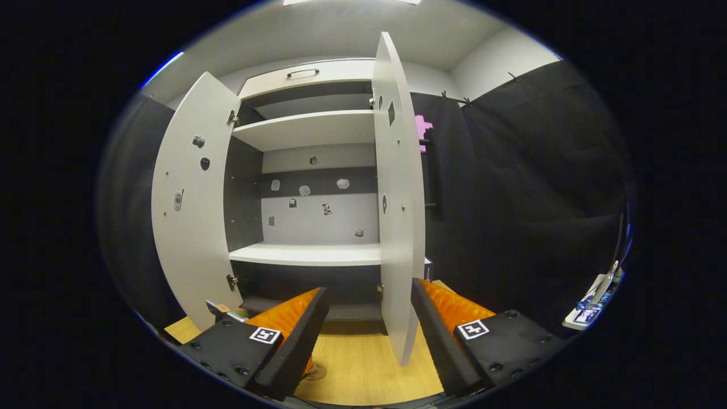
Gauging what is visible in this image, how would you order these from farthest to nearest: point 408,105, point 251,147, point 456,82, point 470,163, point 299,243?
point 456,82 > point 470,163 > point 299,243 > point 251,147 > point 408,105

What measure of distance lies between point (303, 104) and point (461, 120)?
1.034 m

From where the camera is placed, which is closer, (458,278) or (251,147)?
(251,147)

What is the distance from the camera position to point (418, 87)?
1262mm

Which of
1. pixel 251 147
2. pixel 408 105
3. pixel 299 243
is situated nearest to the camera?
pixel 408 105

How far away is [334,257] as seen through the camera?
1.678 ft

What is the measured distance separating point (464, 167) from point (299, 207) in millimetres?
971

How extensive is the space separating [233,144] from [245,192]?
22.0 centimetres

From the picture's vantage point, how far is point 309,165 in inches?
29.99

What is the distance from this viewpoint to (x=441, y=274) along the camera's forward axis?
0.994 m

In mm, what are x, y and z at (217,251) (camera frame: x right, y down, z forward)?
(-435, 142, 394)

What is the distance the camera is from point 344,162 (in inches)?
30.27

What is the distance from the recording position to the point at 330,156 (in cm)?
76.4

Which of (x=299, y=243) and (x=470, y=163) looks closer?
(x=299, y=243)

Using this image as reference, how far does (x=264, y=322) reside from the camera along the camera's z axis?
0.077 m

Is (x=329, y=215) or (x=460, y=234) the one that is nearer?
(x=329, y=215)

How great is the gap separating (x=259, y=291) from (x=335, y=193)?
0.585 m

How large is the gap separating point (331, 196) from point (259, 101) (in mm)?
552

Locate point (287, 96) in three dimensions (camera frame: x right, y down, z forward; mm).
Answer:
(-278, -459, 494)

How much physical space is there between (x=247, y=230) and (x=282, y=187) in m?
0.273

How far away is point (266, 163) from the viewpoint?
2.392 feet

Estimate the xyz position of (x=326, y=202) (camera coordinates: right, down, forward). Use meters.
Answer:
(-0.164, -0.032, 0.775)

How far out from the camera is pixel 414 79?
1331 mm
